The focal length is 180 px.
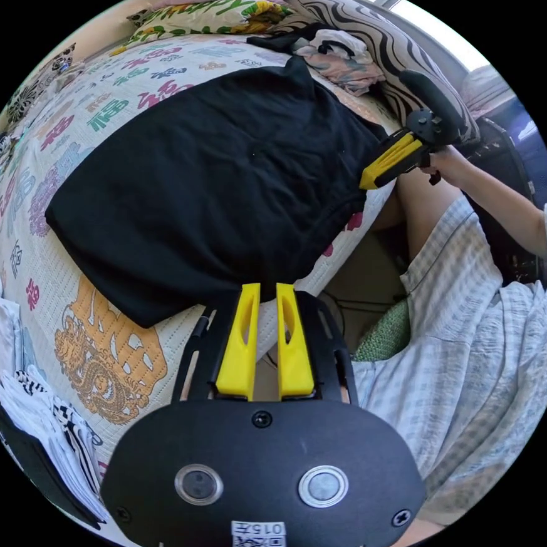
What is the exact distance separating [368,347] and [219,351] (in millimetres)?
266

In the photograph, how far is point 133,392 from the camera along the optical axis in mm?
149

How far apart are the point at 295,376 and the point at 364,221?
0.967ft

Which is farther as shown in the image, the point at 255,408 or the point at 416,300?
the point at 416,300

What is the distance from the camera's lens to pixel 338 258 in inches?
9.97

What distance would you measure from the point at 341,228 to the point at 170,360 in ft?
0.948

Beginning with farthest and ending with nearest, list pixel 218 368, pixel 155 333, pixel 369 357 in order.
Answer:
pixel 369 357 > pixel 155 333 > pixel 218 368

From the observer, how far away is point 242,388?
2.29 inches

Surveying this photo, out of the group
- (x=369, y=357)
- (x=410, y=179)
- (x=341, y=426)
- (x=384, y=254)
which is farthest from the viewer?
(x=384, y=254)

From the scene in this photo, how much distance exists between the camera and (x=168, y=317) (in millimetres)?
167

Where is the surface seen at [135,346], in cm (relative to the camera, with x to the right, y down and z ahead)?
(-16.8, 8.7, 16.0)

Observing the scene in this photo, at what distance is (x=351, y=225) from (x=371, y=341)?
7.50 inches

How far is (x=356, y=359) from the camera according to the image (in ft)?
0.801

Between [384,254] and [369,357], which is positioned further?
[384,254]

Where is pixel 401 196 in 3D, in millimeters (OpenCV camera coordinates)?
(332, -202, 361)

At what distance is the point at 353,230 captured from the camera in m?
0.263

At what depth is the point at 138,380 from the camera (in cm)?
15.5

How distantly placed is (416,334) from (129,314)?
0.415m

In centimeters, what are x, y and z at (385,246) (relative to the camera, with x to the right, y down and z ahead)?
(67.9, -16.7, 93.3)

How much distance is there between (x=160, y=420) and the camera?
3.8cm

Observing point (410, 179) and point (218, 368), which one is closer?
point (218, 368)

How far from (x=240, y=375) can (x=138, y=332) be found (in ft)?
0.593

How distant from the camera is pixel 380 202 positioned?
306mm
